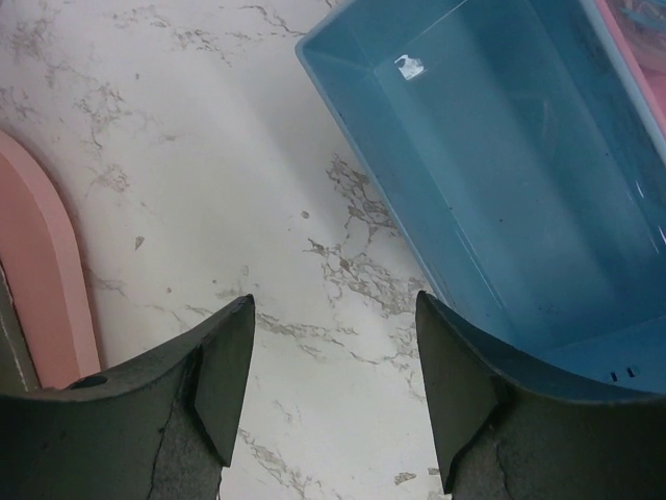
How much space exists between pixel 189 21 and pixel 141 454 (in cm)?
22.4

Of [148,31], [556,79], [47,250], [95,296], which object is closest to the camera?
[556,79]

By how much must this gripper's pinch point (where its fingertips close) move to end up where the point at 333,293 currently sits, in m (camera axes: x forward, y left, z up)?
(0.082, 0.001, -0.005)

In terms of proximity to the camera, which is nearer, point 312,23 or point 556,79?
point 556,79

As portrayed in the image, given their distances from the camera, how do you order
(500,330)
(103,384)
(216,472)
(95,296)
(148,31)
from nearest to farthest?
1. (103,384)
2. (216,472)
3. (500,330)
4. (148,31)
5. (95,296)

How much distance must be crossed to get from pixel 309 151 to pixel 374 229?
0.174 ft

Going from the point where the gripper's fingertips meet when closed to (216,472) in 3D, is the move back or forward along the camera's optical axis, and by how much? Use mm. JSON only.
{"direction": "back", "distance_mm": 46}

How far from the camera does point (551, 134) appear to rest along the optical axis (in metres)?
0.171

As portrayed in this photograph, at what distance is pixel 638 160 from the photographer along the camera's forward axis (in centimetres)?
16.3

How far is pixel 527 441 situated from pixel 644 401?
0.93 inches

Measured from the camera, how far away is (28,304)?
285 mm

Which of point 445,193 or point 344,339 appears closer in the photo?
point 445,193

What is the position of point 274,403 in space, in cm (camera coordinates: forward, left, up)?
(26.9, 4.3, -10.0)

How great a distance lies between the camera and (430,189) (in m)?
0.189

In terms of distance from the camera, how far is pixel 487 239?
190 millimetres

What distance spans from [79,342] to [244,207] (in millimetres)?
161

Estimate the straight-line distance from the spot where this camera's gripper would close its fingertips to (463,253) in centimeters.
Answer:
7.5

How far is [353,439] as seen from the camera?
0.835 feet

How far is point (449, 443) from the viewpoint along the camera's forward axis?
0.105m

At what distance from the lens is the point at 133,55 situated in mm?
236

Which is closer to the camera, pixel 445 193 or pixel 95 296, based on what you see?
pixel 445 193

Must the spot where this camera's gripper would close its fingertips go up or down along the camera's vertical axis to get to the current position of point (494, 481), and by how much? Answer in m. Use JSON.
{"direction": "down", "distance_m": 0.024}

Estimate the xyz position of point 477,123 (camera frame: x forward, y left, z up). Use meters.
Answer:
(0.180, -0.061, 0.057)

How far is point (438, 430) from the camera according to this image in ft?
0.384

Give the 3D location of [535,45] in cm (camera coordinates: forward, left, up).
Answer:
(16.5, -8.0, 8.4)

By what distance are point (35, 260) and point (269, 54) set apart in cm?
20.8
